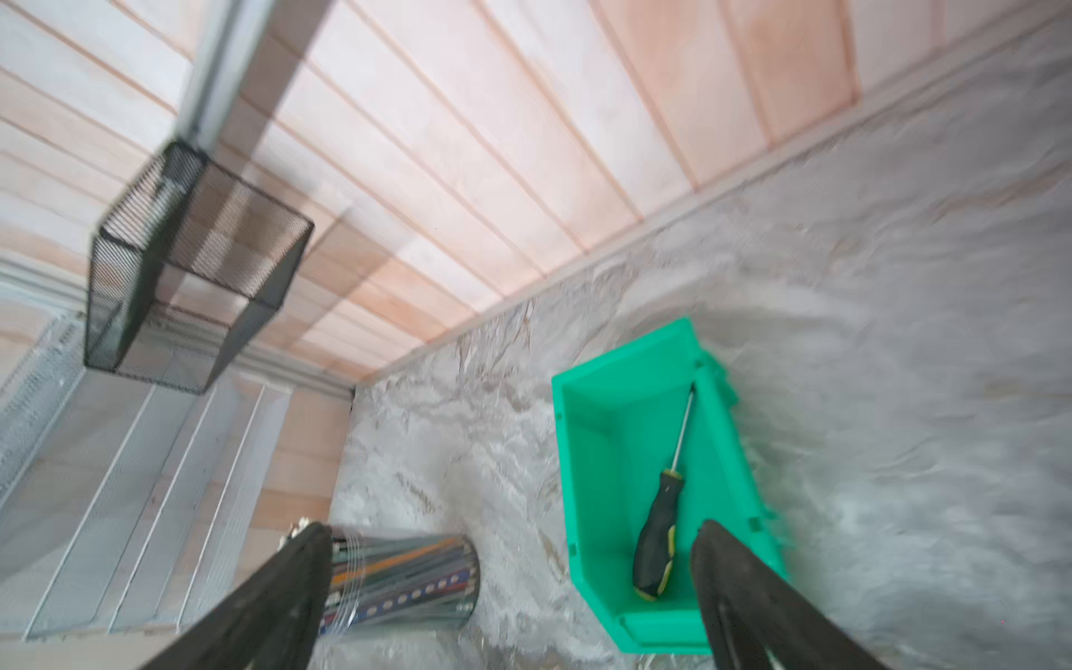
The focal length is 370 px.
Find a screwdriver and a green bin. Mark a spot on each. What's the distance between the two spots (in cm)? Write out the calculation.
Screwdriver: pixel (653, 559), depth ~ 27.0 cm
Green bin: pixel (620, 396), depth ~ 33.8 cm
Difference across the image ~ 9.9 cm
Depth difference = 33.8 - 27.0 = 6.8 cm
Distance = sqrt(difference across the image**2 + depth difference**2) = sqrt(9.9**2 + 6.8**2) = 12.0 cm
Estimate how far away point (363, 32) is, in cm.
31.2
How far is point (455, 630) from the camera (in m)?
0.393
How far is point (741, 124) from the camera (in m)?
0.353
